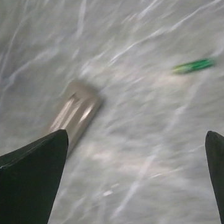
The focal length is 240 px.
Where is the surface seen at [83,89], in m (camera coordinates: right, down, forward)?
(-0.038, -0.031, 0.340)

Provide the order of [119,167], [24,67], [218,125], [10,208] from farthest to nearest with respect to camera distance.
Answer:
[24,67], [119,167], [218,125], [10,208]

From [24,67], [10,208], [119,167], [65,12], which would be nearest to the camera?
[10,208]

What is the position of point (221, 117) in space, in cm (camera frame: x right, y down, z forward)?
(12.1, 0.7, 25.8)

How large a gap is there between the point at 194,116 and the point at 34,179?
206 mm

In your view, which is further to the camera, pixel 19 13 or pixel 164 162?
pixel 19 13

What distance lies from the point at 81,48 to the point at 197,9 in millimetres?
164

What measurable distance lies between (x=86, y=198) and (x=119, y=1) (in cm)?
26.8

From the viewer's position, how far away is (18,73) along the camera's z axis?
0.401m

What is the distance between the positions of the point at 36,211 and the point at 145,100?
0.209 meters

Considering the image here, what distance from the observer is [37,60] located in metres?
0.383

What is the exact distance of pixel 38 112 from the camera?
38.0cm

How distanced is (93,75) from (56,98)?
0.227 ft

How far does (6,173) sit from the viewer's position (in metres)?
0.092

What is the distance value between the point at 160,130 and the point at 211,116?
0.207 feet

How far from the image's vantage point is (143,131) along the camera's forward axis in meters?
0.301

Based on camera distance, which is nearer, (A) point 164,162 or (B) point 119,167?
(A) point 164,162

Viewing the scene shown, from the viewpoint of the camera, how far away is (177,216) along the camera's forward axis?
0.919ft

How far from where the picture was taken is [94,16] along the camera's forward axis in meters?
0.337

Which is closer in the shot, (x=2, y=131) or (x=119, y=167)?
(x=119, y=167)

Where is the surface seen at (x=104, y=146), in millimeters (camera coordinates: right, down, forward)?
(-9, 45, 327)

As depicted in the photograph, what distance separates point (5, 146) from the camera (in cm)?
41.2

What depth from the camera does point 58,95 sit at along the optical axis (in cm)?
36.4
